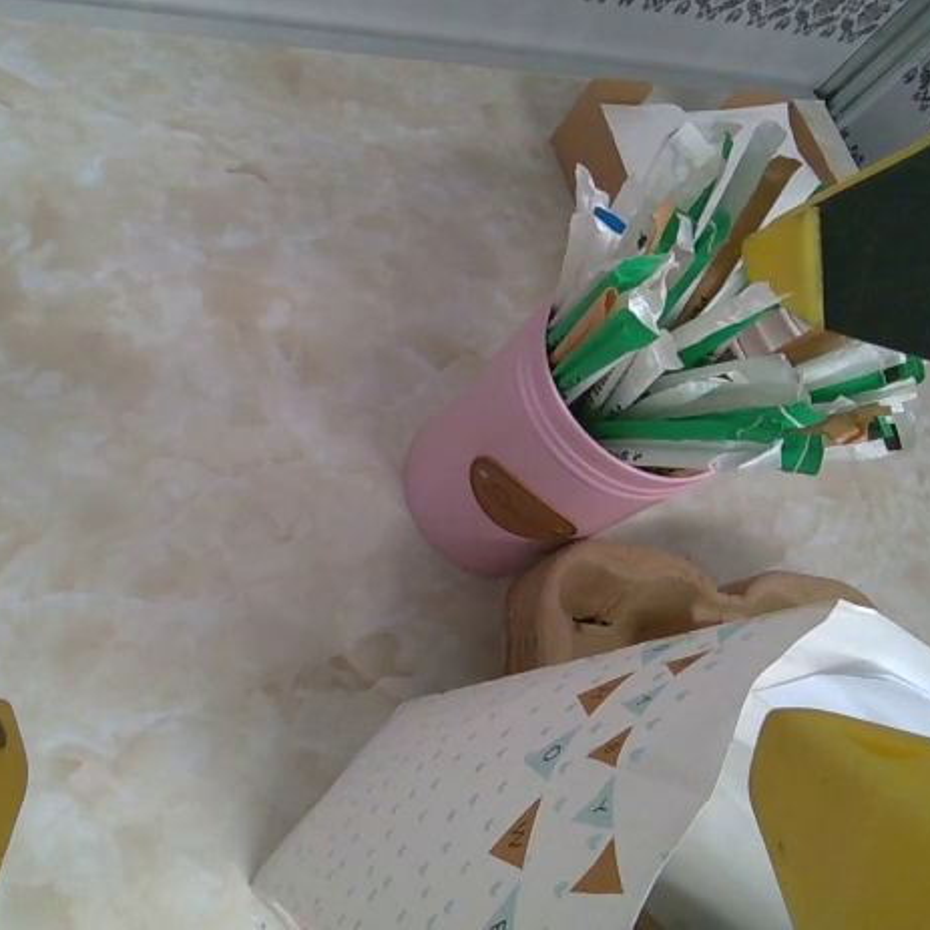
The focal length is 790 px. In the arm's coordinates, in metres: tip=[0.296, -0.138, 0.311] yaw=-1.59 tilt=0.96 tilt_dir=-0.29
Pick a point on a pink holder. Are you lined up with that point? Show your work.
Pink holder: at (497, 489)
Spot straight below the gripper: (146, 809)
Gap right in the image ~ 0.131 m
Gap up in the image ~ 0.137 m
Image right, in the arm's axes = (cos(yaw), sin(yaw)) = (cos(-1.59), sin(-1.59)) = (-0.019, -1.000)
Image up, in the arm's axes = (-sin(yaw), cos(yaw)) = (1.000, -0.019)
Move = gap right * image right + gap up * image up = 0.131 * (-0.019, -1.000) + 0.137 * (1.000, -0.019) = (0.135, -0.134) m
Goal = tip + move = (0.296, -0.138) + (0.135, -0.134) = (0.431, -0.272) m
Distance to move = sqrt(0.135**2 + (-0.134)**2) = 0.190 m
Lined up (within 0.02 m)? 0.190 >= 0.02, so no
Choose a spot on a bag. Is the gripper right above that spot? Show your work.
Bag: at (557, 812)
Spot straight below the gripper: (146, 809)
Gap right in the image ~ 0.063 m
Gap up in the image ~ -0.006 m
Image right, in the arm's axes = (cos(yaw), sin(yaw)) = (cos(-1.59), sin(-1.59)) = (-0.019, -1.000)
Image up, in the arm's axes = (-sin(yaw), cos(yaw)) = (1.000, -0.019)
Move = gap right * image right + gap up * image up = 0.063 * (-0.019, -1.000) + (-0.006) * (1.000, -0.019) = (-0.007, -0.063) m
Goal = tip + move = (0.296, -0.138) + (-0.007, -0.063) = (0.289, -0.201) m
Distance to move = sqrt((-0.007)**2 + (-0.063)**2) = 0.063 m
Lined up (within 0.02 m)? 0.063 >= 0.02, so no
